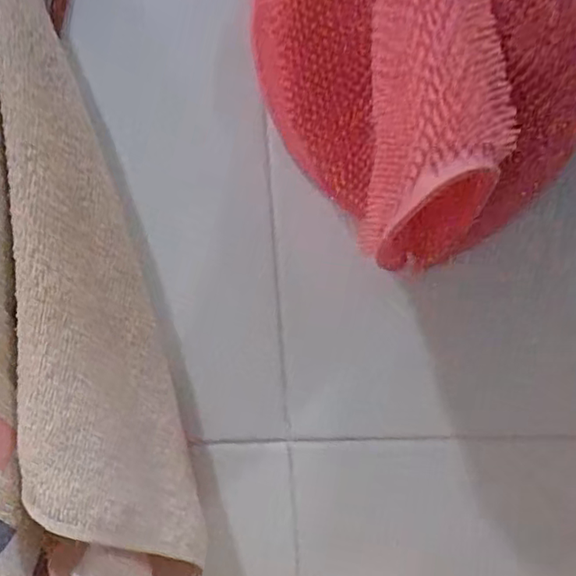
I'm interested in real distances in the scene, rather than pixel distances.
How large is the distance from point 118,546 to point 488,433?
0.757ft

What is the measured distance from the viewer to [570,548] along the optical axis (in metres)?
0.42

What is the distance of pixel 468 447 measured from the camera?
0.40 metres

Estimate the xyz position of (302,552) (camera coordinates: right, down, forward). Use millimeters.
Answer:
(9, 189, 429)

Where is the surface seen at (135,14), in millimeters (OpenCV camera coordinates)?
(-92, -158, 365)

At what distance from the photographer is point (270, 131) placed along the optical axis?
0.35 metres

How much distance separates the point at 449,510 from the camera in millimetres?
416

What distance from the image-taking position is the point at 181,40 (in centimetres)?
33.9

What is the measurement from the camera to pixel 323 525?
42.3 cm

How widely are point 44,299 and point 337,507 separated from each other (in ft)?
0.80

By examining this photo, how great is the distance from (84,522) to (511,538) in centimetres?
28.0

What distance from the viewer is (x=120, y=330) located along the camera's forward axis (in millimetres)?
339

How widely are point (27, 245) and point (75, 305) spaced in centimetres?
4.0

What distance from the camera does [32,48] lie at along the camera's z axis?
314 mm

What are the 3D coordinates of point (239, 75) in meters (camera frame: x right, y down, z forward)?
(-0.027, -0.107, 0.324)

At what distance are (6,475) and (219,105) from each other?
9.57 inches

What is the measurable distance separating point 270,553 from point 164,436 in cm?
13.4

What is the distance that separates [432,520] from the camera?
16.49 inches

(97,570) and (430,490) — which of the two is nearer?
(97,570)
